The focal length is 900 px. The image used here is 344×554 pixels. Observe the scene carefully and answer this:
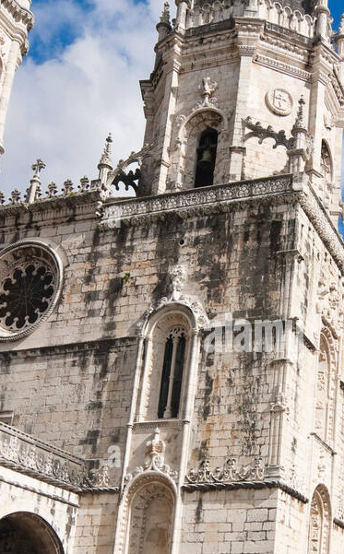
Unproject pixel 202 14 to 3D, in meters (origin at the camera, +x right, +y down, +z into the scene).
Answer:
(1.10, -8.95, 32.03)

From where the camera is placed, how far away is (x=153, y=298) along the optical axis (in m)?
26.8

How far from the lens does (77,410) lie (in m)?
26.4

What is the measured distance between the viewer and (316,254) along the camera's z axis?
2703cm

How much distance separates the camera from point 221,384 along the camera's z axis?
2446 cm

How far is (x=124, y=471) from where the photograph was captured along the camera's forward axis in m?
24.6

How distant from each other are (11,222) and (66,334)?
5.37 metres

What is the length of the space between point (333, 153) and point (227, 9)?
603 centimetres

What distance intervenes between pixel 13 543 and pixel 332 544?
32.4 feet

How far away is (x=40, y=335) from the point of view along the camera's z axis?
28.4 metres

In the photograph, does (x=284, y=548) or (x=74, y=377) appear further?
(x=74, y=377)

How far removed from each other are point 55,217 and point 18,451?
9655 mm

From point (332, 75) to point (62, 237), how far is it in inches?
432

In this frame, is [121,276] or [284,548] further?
[121,276]

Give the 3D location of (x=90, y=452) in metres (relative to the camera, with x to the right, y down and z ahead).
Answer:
(-2.33, 5.02, 25.58)

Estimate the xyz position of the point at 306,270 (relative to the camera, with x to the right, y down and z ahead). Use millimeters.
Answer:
(3892, -189, 25870)

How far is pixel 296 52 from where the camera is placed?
103 ft

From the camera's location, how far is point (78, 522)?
24.7 meters

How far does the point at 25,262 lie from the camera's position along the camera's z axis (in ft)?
100

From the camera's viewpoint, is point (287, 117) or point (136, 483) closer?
point (136, 483)

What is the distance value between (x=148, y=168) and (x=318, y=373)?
9001 mm
